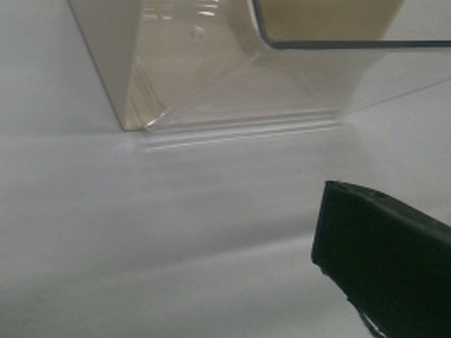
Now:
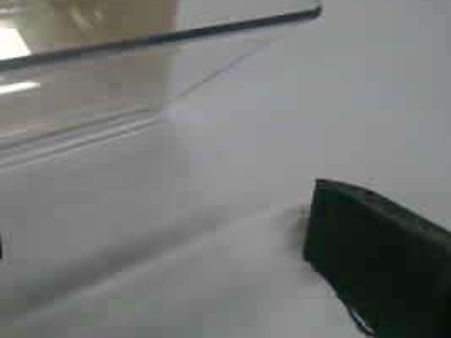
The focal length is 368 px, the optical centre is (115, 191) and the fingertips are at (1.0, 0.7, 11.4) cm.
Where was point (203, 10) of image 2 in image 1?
[419, 24]
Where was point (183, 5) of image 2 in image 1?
[399, 17]
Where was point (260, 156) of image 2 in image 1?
[431, 165]
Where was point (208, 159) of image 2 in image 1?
[386, 161]
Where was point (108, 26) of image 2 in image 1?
[312, 28]
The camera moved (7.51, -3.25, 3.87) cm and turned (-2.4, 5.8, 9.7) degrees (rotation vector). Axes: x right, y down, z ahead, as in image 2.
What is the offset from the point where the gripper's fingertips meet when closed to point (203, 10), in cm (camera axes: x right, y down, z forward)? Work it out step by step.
In image 1: (419, 24)
Lens distortion: small
Corrected for the turn = (419, 24) rotated by (2.4, -5.8, -9.7) degrees = (336, -26)
Shift in x = 336 - 203 = 133 px
Pixels from centre = 336 - 115 = 221 px
Depth = (focal length * move right - pixels from centre * move ahead) / shift = (368 * 7.51 - 221 * 3.87) / 133 = (2763.68 - 855.27) / 133 = 1908.41 / 133 = 14.3 cm
Right of the camera = (x - centre x) * depth / focal length = (203 - 115) * 14.3 / 368 = 3.4 cm
Down from the camera = (y - centre y) * depth / focal length = (10 - 191) * 14.3 / 368 = -7.0 cm
Offset = (right, down, depth) - fingertips = (3.4, -7.0, 14.3) - (1.0, 0.7, 11.4) = (2.4, -7.7, 2.9) cm
Between the fingers? no
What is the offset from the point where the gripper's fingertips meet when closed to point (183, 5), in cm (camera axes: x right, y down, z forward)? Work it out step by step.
In image 1: (399, 17)
Lens distortion: small
Corrected for the turn = (399, 17) rotated by (2.4, -5.8, -9.7) degrees = (317, -31)
Shift in x = 317 - 183 = 134 px
Pixels from centre = 317 - 115 = 202 px
Depth = (focal length * move right - pixels from centre * move ahead) / shift = (368 * 7.51 - 202 * 3.87) / 134 = (2763.68 - 781.74) / 134 = 1981.94 / 134 = 14.8 cm
Right of the camera = (x - centre x) * depth / focal length = (183 - 115) * 14.8 / 368 = 2.7 cm
Down from the camera = (y - centre y) * depth / focal length = (5 - 191) * 14.8 / 368 = -7.5 cm
Offset = (right, down, depth) - fingertips = (2.7, -7.5, 14.8) - (1.0, 0.7, 11.4) = (1.7, -8.2, 3.4) cm
Between the fingers? no
